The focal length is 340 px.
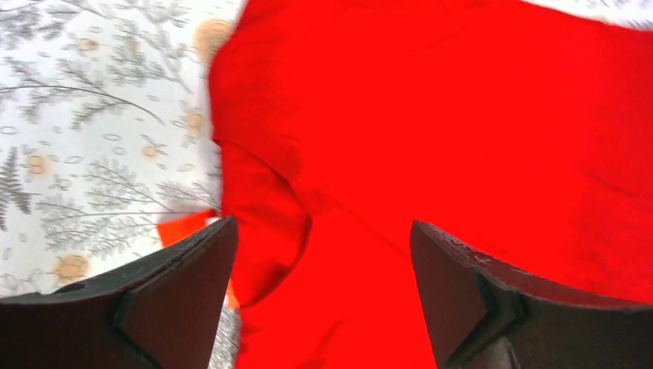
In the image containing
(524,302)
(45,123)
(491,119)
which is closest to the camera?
(524,302)

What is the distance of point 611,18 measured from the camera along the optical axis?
1.223ft

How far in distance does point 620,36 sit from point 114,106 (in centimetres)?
51.2

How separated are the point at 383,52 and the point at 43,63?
0.266 metres

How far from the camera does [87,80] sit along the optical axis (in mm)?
254

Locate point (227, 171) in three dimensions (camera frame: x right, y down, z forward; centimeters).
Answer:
(-7.6, -1.0, 26.3)

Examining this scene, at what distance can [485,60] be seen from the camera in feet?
1.093

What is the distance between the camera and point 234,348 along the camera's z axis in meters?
0.294

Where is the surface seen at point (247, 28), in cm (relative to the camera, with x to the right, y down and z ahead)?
(-6.3, -12.4, 27.0)

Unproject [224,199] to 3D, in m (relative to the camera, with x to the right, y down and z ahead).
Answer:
(-0.080, 0.012, 0.267)

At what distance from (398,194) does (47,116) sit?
28.6cm

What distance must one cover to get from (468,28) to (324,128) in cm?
17.7

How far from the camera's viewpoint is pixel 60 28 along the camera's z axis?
248mm

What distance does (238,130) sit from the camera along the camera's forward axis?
0.260m

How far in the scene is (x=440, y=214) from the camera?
0.329 metres

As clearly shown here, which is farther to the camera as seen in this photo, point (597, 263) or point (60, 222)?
point (597, 263)

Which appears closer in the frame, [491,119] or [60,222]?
[60,222]

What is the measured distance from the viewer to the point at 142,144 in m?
0.266

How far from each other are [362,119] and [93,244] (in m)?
0.240

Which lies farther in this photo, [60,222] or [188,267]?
[60,222]

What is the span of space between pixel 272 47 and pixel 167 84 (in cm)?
8.8

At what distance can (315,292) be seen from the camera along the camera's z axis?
28.8 cm

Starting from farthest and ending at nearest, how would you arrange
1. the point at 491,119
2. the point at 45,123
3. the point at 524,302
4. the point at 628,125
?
the point at 628,125
the point at 491,119
the point at 45,123
the point at 524,302
